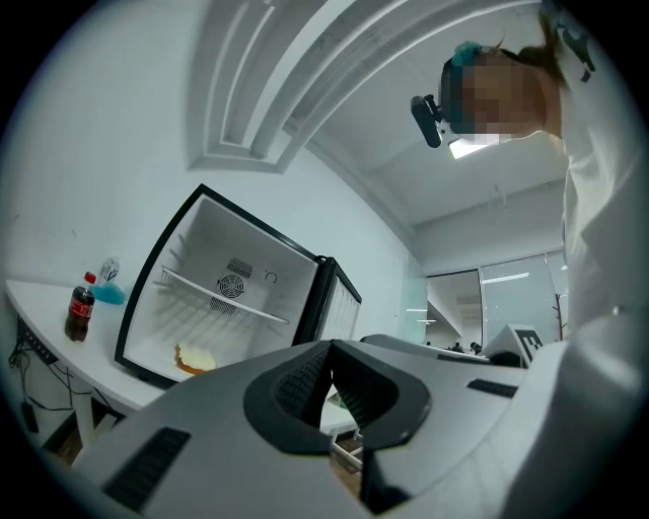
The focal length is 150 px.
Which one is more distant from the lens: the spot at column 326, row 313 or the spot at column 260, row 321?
The spot at column 260, row 321
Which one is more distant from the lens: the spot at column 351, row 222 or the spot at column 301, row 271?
The spot at column 351, row 222
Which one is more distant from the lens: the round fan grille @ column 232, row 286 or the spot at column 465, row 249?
The spot at column 465, row 249
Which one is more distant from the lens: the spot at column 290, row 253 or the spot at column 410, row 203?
The spot at column 410, row 203
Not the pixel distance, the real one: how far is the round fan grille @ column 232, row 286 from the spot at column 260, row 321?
0.165 m
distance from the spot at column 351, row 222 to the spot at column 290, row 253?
1.153 m
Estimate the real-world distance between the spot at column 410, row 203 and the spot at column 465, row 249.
1.157 m
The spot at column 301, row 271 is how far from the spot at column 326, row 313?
0.167 m
